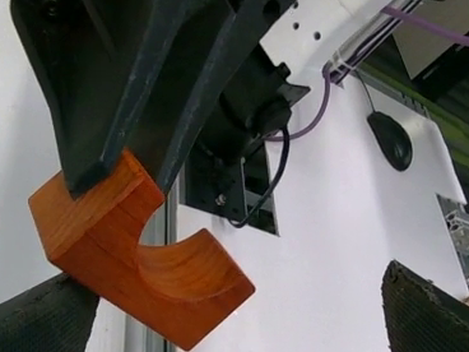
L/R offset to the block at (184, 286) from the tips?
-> 0.016 m to the left
